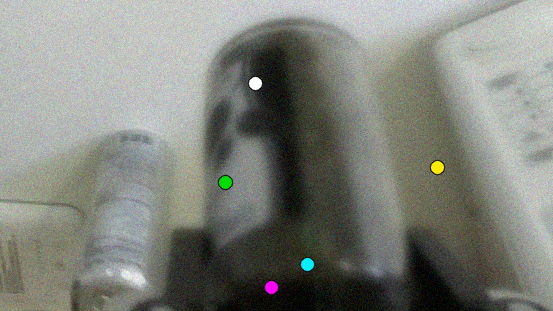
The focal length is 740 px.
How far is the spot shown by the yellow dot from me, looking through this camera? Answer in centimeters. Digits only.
57.6
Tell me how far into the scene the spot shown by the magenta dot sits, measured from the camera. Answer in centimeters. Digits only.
13.5
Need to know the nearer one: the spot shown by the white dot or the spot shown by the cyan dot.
spot shown by the cyan dot
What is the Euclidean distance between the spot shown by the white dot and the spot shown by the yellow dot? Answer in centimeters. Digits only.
42.0
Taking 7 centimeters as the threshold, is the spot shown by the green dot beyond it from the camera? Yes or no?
Yes
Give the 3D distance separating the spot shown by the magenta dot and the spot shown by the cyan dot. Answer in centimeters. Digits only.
0.8
